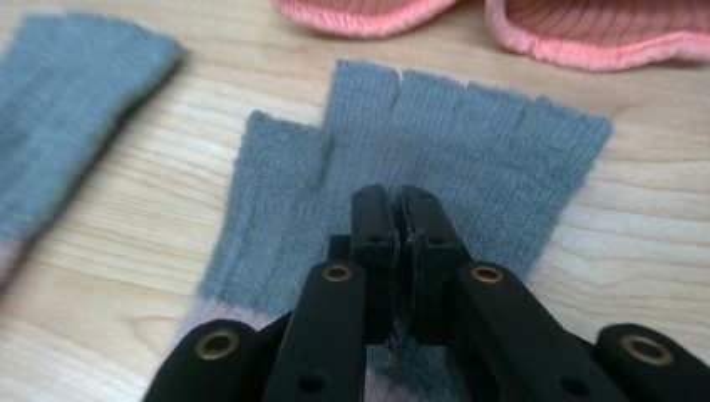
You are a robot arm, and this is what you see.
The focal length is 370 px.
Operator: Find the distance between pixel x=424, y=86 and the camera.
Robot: 4.3 inches
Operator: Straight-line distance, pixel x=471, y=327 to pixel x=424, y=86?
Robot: 3.0 inches
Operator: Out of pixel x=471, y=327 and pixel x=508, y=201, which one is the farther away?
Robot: pixel x=508, y=201
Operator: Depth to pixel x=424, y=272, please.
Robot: 2.7 inches
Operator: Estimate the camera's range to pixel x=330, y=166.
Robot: 4.1 inches
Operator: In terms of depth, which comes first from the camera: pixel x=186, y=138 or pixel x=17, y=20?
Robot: pixel x=186, y=138
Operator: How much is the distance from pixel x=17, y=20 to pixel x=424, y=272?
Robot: 9.9 inches
